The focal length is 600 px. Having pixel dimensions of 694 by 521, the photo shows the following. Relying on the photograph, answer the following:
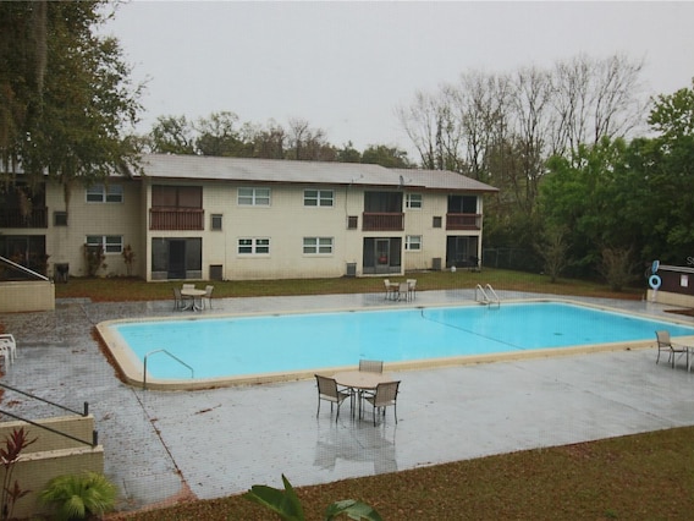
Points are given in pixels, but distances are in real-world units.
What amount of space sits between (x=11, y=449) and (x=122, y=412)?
11.0 ft

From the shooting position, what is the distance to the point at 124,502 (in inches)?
230

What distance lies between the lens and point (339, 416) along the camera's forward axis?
29.1 ft

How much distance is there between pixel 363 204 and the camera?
27.7 metres

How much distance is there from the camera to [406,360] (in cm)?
1347

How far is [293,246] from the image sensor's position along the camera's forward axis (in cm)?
2644

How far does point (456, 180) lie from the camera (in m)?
32.2

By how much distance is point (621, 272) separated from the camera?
24.6 metres

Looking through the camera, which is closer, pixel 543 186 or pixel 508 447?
pixel 508 447

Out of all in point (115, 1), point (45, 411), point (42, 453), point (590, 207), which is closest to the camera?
point (42, 453)

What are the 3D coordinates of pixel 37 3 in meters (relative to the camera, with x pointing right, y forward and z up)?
(-3.14, 6.04, 2.61)

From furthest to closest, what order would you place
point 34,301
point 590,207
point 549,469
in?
point 590,207
point 34,301
point 549,469

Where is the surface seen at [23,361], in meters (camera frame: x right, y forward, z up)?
(-6.09, 11.24, -1.90)

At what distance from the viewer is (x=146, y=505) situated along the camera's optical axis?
19.0 feet

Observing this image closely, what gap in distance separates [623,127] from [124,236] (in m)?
31.3

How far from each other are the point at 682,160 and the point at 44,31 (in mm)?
22955

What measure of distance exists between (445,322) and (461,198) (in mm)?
14464

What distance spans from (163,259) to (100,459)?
62.2 ft

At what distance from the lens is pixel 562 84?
40.0 meters

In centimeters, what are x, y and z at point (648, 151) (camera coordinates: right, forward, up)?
(1225, 2457, 445)

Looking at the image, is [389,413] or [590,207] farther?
[590,207]

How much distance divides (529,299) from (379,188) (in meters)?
9.04

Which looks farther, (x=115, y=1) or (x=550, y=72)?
(x=550, y=72)
